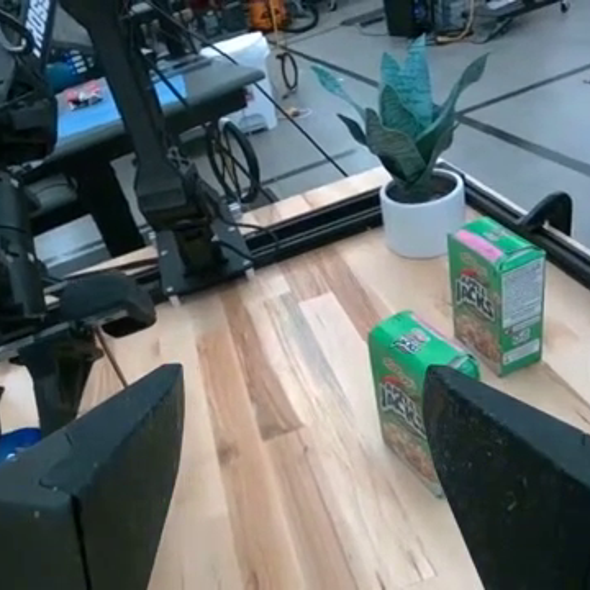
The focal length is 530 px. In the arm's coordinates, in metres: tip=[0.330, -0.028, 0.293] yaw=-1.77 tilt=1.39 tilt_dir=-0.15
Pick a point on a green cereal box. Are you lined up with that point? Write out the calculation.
Green cereal box: at (497, 263)
Spot straight below the gripper: below the image
Offset right in the image ≈ 0.138 m
Offset up in the image ≈ 0.288 m
Image right, in the arm's axes = (cos(yaw), sin(yaw)) = (cos(-1.77), sin(-1.77)) = (-0.198, -0.980)
Image up, in the arm's axes = (-sin(yaw), cos(yaw)) = (0.980, -0.198)
Move = offset right × image right + offset up × image up = 0.138 × (-0.198, -0.980) + 0.288 × (0.980, -0.198) = (0.255, -0.192) m
Target = tip + move = (0.330, -0.028) + (0.255, -0.192) = (0.585, -0.220) m
Distance to move = √(0.255² + (-0.192)²) = 0.319 m
Lined up (within 0.02 m)? 0.319 ≥ 0.02, so no
